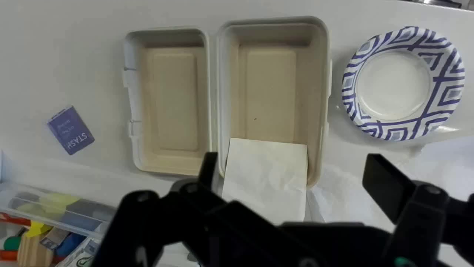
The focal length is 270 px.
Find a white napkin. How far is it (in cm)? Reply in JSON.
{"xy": [267, 164], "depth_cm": 42.2}
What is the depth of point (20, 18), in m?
0.48
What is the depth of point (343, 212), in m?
0.45
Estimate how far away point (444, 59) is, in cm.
36.1
